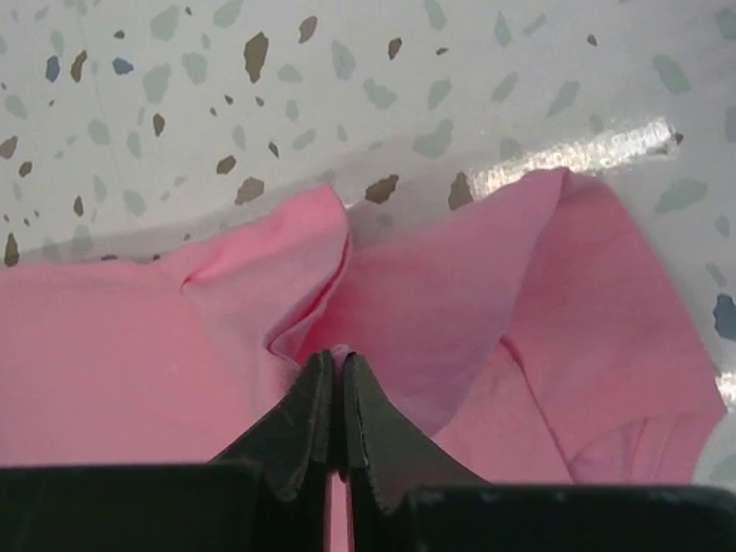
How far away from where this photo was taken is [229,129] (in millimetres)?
321

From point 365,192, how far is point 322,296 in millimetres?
81

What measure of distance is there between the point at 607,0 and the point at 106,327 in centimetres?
32.2

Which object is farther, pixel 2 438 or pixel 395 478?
pixel 2 438

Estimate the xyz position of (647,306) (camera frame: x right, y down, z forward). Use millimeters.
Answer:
(120, 13, 253)

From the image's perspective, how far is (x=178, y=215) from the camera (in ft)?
1.11

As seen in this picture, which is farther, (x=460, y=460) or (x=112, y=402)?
(x=112, y=402)

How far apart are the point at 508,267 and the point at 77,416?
29.7 cm

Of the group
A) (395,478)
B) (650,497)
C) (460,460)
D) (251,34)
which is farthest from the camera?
(251,34)

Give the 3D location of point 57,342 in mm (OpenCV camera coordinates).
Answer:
(-206, 44, 375)

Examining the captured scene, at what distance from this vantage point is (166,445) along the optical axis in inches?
13.86

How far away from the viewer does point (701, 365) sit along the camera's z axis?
0.813ft

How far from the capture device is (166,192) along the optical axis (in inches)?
13.42

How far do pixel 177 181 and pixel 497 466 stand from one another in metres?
0.23

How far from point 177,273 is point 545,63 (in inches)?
8.55

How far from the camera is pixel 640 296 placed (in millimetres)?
254

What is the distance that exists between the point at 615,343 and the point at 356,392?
184 millimetres

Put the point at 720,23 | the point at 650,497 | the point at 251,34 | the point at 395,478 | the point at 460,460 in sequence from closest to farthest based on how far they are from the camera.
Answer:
the point at 650,497 < the point at 395,478 < the point at 720,23 < the point at 460,460 < the point at 251,34

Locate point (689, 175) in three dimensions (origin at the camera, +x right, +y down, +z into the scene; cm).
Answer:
(13.3, -4.1, 24.6)

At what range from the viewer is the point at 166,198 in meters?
0.34

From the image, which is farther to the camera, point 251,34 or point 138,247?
point 138,247

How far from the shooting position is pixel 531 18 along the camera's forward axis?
26.1cm

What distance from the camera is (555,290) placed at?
26.5cm
